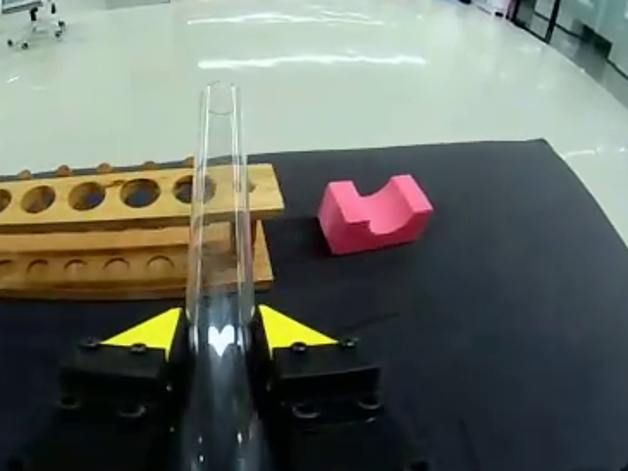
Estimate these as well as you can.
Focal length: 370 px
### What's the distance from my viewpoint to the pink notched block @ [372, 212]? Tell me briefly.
Approximately 0.281 m.

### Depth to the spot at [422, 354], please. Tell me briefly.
Somewhere near 0.239 m.

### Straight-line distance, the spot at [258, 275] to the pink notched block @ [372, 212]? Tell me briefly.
About 0.101 m.

